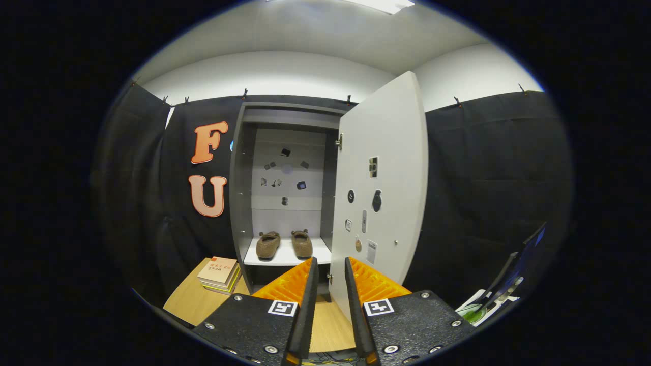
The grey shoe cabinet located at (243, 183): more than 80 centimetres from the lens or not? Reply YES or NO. NO
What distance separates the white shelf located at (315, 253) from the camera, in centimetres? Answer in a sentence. I'd say 65.1 centimetres.
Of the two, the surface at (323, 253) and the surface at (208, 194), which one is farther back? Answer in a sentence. That's the surface at (208, 194).
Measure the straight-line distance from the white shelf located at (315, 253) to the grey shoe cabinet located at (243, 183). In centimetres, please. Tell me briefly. Somewhere around 43.7 centimetres.
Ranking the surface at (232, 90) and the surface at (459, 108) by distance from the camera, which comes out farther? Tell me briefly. Farther: the surface at (232, 90)
